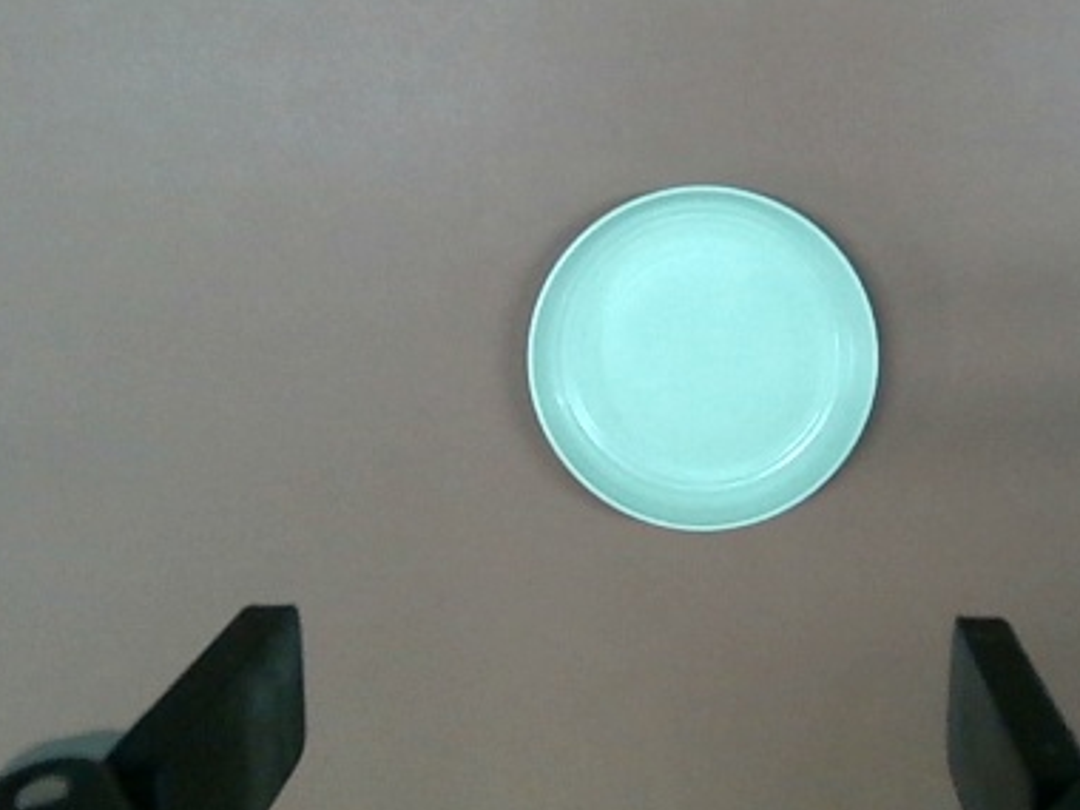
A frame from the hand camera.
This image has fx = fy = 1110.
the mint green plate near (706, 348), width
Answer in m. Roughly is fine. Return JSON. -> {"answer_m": 0.20}
